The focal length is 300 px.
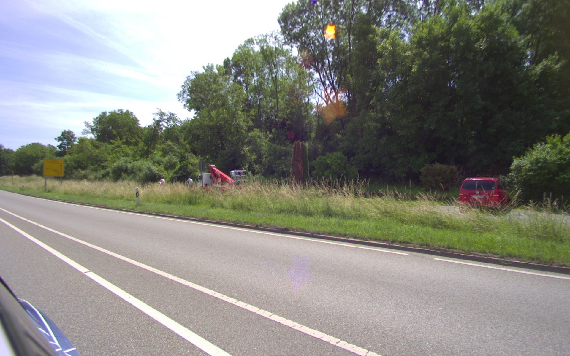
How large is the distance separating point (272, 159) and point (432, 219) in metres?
33.6

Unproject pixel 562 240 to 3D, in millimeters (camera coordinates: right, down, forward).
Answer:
(5730, 1255, 6020)

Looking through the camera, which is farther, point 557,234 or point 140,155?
point 140,155

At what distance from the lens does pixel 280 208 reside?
1126cm

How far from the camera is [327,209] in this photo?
9981 millimetres

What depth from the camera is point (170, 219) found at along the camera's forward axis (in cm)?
1193

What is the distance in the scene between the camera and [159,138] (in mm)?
65459

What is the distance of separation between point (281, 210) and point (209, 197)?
22.6 ft

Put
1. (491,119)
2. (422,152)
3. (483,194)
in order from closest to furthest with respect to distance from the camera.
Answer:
(483,194)
(491,119)
(422,152)

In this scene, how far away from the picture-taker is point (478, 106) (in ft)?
76.0

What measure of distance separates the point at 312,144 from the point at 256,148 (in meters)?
8.87

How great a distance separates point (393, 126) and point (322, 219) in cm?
2109

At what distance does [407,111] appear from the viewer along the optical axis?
26678 mm

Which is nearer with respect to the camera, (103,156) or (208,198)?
(208,198)

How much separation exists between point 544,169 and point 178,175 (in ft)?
115

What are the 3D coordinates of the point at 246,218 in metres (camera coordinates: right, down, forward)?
(-1.15, 1.36, 10.05)

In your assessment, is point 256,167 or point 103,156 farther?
point 103,156

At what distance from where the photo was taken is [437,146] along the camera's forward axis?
26.8m

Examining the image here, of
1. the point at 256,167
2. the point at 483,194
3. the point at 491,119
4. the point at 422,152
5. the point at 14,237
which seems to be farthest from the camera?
the point at 256,167

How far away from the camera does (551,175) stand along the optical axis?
14584mm

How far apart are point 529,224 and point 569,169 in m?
11.4

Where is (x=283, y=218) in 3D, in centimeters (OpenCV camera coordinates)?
(11, 133, 971)

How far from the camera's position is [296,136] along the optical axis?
53.8 metres
